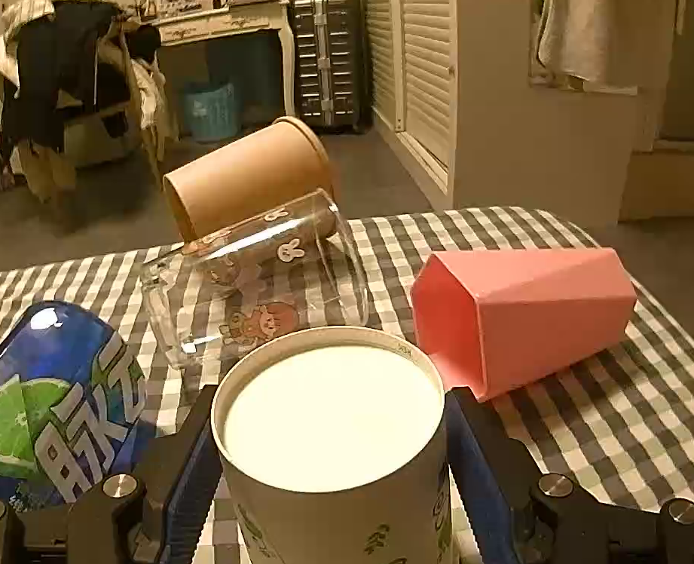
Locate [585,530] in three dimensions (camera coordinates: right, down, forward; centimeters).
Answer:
(4.0, 4.1, 6.2)

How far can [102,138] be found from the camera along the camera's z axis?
6.478 ft

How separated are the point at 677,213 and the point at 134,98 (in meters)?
2.086

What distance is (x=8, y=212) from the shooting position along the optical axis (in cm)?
182.7

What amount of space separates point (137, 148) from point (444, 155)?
5.366 feet

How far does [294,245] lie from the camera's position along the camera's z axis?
200 millimetres

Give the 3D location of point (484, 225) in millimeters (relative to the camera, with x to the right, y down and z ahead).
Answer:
(101, -41, 331)

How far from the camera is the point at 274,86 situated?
7.499ft

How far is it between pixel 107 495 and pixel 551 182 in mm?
1376

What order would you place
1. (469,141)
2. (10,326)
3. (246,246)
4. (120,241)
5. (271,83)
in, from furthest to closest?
(271,83) → (120,241) → (469,141) → (10,326) → (246,246)

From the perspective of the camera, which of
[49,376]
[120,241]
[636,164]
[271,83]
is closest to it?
[49,376]

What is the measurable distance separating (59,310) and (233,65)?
241.8 cm

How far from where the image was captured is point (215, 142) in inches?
89.05

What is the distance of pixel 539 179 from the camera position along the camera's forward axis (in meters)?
1.230

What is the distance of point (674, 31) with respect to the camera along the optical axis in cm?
98.4

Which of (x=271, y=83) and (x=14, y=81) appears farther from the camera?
(x=271, y=83)

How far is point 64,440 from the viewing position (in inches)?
5.00

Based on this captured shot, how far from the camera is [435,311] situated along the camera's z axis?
20.6 centimetres

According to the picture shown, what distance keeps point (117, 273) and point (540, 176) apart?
1.207 m

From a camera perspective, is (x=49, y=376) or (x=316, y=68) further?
(x=316, y=68)

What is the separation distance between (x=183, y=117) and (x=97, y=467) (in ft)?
8.101

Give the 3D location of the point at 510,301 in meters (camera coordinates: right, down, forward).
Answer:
(0.060, 0.007, 0.165)

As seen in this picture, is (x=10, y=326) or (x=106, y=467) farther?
(x=10, y=326)
